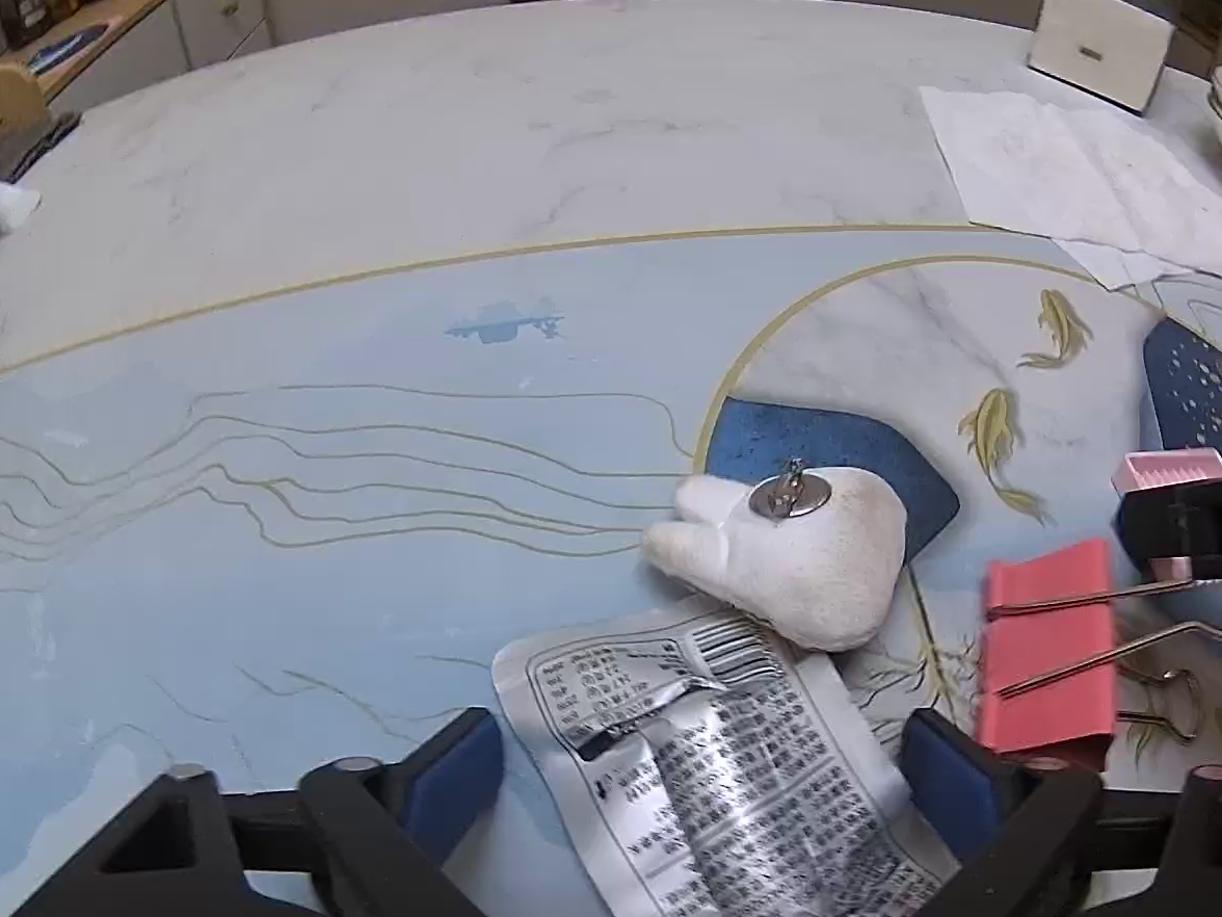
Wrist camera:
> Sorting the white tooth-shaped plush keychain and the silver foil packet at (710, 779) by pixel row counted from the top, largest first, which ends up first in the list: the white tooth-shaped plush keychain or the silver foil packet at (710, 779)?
the silver foil packet
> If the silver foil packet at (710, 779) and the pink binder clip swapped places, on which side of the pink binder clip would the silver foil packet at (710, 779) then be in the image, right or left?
right
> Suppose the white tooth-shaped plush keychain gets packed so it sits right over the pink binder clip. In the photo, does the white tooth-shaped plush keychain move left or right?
right
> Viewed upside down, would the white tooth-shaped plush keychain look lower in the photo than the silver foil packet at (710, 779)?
yes
